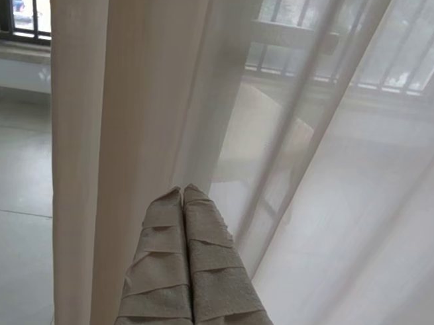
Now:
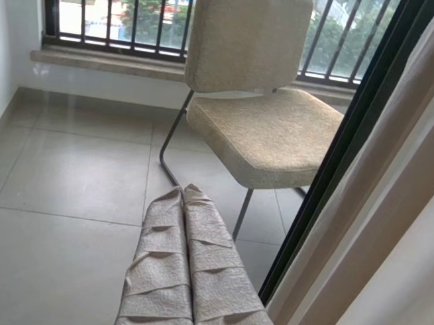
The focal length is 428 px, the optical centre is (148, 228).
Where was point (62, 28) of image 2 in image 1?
[17, 24]
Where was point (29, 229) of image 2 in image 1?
out of view
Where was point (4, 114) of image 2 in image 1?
out of view
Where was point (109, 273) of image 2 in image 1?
[38, 268]
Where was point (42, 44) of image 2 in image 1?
out of view
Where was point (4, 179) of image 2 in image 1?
out of view
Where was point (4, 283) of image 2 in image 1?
out of view
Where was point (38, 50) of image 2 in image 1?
out of view
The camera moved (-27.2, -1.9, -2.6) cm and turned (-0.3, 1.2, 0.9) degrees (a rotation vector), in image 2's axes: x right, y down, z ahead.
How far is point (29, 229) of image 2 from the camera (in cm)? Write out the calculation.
Match in image 1: out of view, so can't triangulate
Estimated depth: about 157.4 cm
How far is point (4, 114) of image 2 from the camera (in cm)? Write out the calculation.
Match in image 1: out of view, so can't triangulate
Estimated depth: about 199.5 cm
